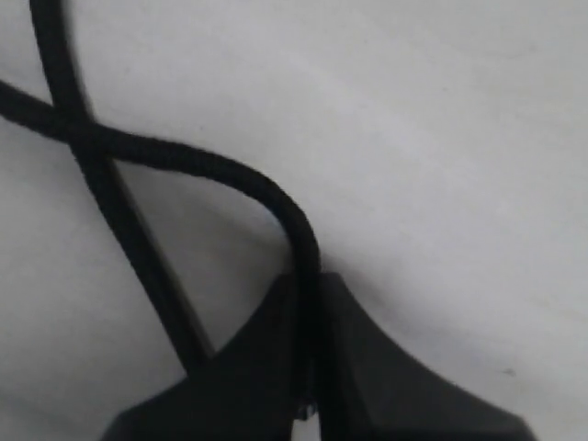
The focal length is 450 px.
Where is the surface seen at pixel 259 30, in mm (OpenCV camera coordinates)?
(-9, -44, 117)

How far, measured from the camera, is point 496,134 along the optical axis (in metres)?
0.132

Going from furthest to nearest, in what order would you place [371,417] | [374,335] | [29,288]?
[29,288] → [374,335] → [371,417]

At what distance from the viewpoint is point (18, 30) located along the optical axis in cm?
10.7

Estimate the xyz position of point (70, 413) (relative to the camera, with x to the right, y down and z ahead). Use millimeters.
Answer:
(-58, 56, 120)

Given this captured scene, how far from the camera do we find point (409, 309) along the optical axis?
0.134 m

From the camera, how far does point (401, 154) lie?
128 mm

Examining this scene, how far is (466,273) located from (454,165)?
3.2 cm

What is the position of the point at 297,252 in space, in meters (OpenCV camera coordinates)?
(0.001, 0.014, 0.123)

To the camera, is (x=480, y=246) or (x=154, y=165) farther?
(x=480, y=246)

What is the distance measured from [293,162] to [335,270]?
0.108 feet

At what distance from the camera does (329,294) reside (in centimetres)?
10.1

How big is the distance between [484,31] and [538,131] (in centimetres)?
3.4

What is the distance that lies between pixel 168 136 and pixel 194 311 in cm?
4.7

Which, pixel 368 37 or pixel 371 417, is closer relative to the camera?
pixel 371 417

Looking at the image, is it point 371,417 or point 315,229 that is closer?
point 371,417

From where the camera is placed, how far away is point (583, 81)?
13.6cm

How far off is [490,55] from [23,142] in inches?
4.93

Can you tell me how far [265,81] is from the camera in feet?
0.390

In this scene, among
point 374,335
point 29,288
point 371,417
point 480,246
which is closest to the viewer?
point 371,417

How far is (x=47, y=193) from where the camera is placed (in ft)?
0.368

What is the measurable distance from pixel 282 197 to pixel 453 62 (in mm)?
61

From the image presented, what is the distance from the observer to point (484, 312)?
138 mm
